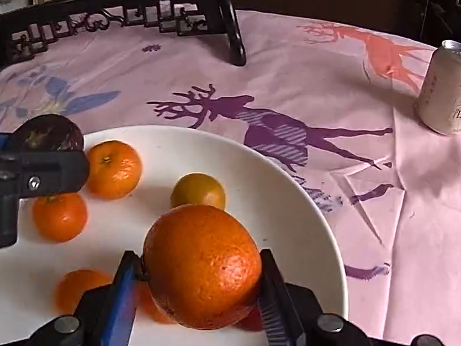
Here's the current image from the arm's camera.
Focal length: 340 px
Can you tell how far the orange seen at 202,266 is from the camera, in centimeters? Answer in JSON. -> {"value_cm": 9.8}
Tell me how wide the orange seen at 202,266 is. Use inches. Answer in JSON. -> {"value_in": 1.5}
